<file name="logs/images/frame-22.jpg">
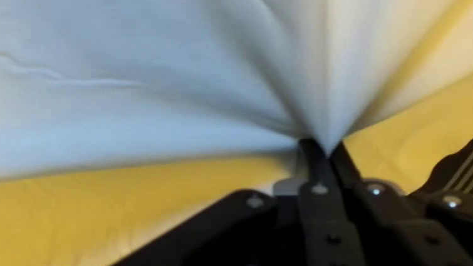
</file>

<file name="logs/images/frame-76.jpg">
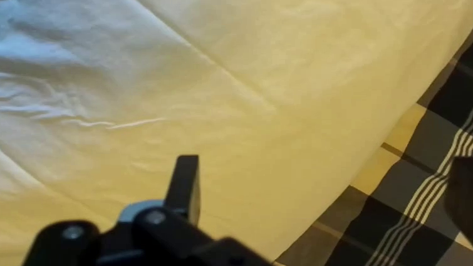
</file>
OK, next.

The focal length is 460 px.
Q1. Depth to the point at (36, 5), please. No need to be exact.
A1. The z-distance from the camera to the point at (36, 5) is 0.37 m.

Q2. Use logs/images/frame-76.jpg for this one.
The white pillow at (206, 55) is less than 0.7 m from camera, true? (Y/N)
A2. Y

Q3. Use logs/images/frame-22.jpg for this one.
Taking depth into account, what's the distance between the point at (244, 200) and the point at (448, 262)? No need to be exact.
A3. The straight-line distance between the point at (244, 200) and the point at (448, 262) is 0.05 m.

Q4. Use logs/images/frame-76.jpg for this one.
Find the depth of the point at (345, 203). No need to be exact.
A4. The range from the camera to the point at (345, 203) is 0.69 m.

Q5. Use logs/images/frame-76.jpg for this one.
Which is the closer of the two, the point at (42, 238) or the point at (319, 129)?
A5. For the point at (42, 238) versus the point at (319, 129), closer to the camera is the point at (42, 238).

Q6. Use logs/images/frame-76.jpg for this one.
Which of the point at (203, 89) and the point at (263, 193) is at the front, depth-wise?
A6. Out of the point at (203, 89) and the point at (263, 193), closest to the camera is the point at (203, 89).

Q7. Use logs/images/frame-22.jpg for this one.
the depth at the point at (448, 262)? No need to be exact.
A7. The distance from the camera to the point at (448, 262) comes out to 0.09 m.

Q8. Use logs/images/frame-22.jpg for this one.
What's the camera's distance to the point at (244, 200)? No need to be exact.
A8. From where the picture was taken, the point at (244, 200) is about 0.12 m away.

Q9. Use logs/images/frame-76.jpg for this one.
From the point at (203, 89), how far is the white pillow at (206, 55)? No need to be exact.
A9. The direct distance between the point at (203, 89) and the white pillow at (206, 55) works out to 0.03 m.

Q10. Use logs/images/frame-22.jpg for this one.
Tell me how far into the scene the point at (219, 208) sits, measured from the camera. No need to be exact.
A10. Along the camera's viewing axis, the point at (219, 208) is 0.12 m out.

